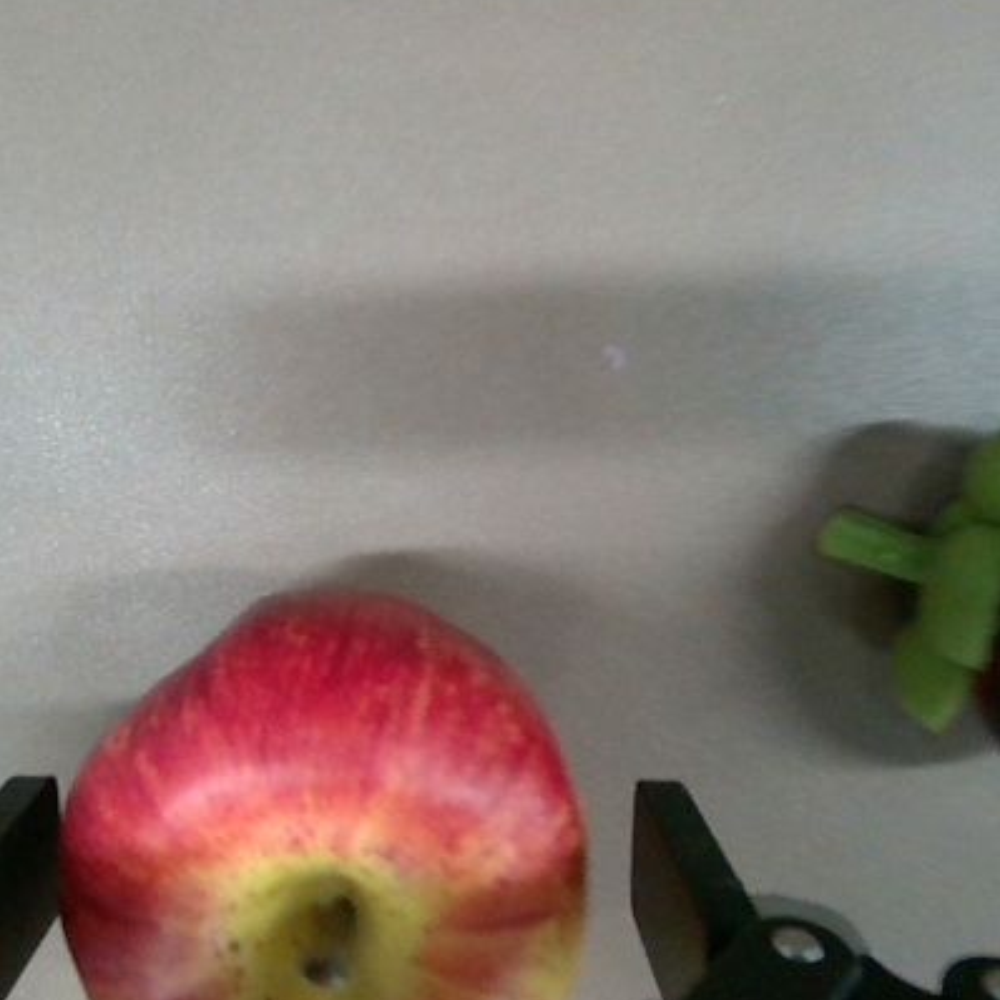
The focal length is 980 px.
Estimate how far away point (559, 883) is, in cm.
12.2
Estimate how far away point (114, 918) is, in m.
0.122
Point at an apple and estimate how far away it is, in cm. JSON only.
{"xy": [325, 837], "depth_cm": 11.7}
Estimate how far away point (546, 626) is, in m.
0.182
